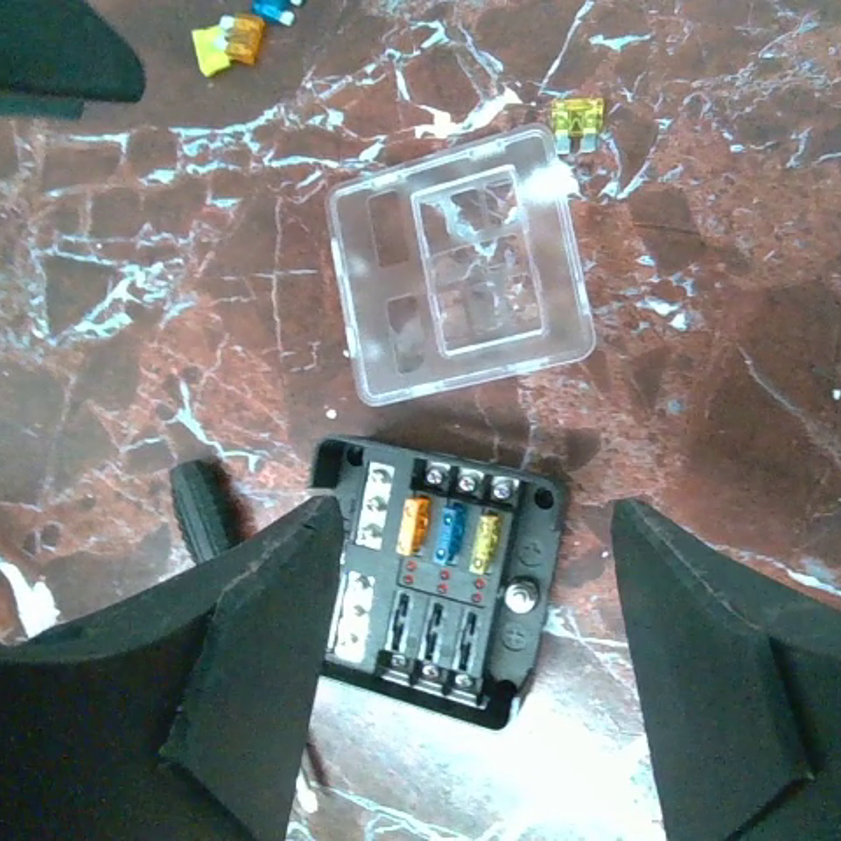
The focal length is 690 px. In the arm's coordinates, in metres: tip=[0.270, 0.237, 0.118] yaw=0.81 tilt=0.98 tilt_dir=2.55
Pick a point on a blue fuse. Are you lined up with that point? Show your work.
Blue fuse: at (451, 533)
Going straight down, the gripper lands at: (532, 499)
Offset right in the picture ≈ -0.024 m
Offset up in the picture ≈ -0.010 m
Picture right, in the arm's axes = (cos(yaw), sin(yaw)) = (cos(0.81), sin(0.81)) = (0.689, 0.724)
Picture up, in the arm's axes = (-sin(yaw), cos(yaw)) = (-0.724, 0.689)
Move = offset right × picture right + offset up × picture up = -0.024 × (0.689, 0.724) + (-0.010) × (-0.724, 0.689) = (-0.009, -0.024) m
Goal = tip + move = (0.270, 0.237) + (-0.009, -0.024) = (0.261, 0.213) m
Length of the move = √((-0.009)² + (-0.024)²) = 0.026 m
Lined up (within 0.02 m)? 0.026 ≥ 0.02, so no
